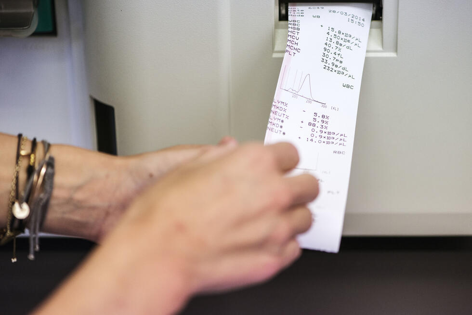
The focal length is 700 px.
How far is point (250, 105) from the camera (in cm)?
51.8
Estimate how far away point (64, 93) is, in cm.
63.1
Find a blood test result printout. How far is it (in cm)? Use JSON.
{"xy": [322, 105], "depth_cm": 49.6}
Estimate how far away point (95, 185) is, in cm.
47.7
